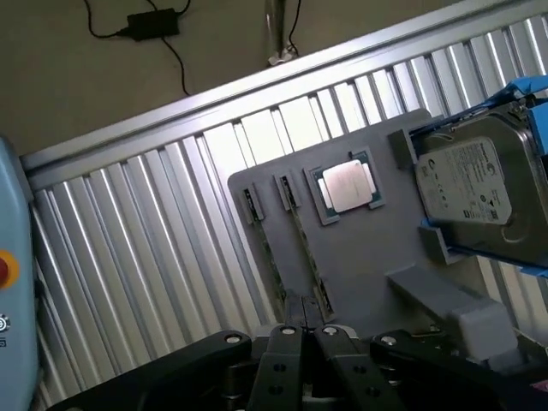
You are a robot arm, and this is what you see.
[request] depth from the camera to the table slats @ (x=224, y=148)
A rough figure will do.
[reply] 13 in
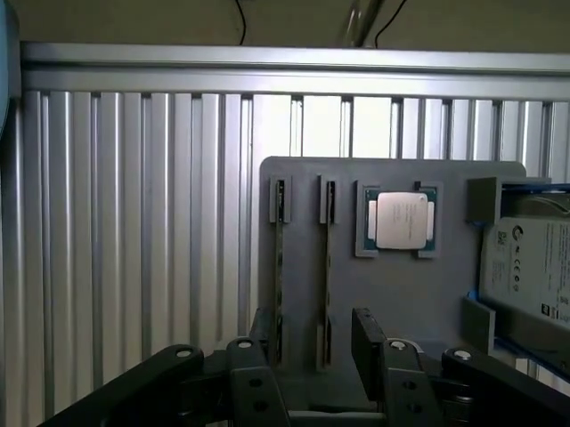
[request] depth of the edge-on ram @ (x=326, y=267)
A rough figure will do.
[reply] 11 in
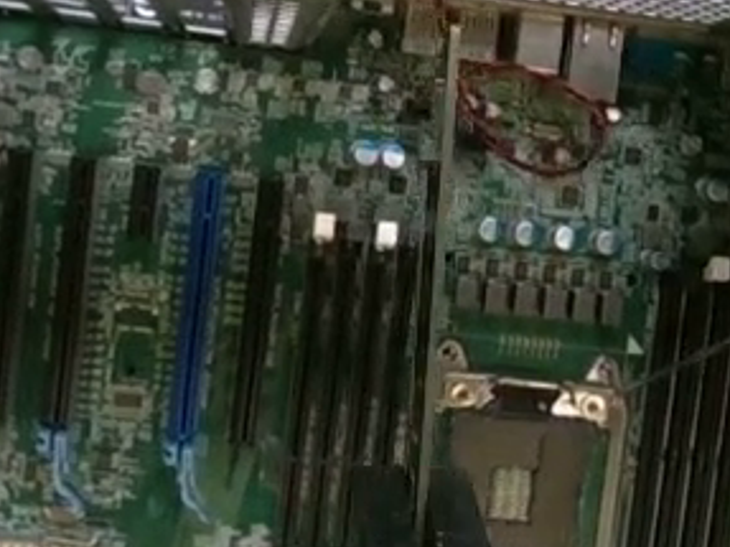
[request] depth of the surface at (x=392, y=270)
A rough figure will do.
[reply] 14 in
